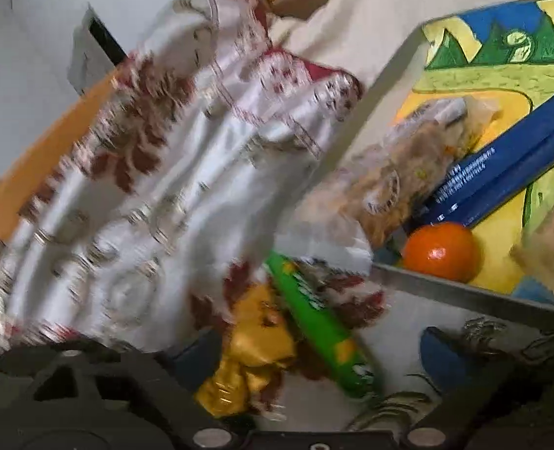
Depth to point (541, 336), please. [cm] A rough figure will do. Write numbers in words. -> eleven centimetres
Depth to point (440, 416), please. [cm] A rough figure will do. Write numbers in words. -> six centimetres
Depth to point (128, 283), please. [cm] A rough figure will do. Write numbers in words. -> thirty-three centimetres
Depth to point (146, 378), please. [cm] A rough figure will do. Write numbers in words. -> eight centimetres
Depth to point (348, 213), please. [cm] A rough figure will do. Write numbers in words. -> fifteen centimetres
Depth to point (463, 274), please. [cm] A rough figure will do. Write numbers in words. -> fourteen centimetres
Point (444, 26): more than 50 centimetres from the lens or not? Reply YES or NO. -> NO
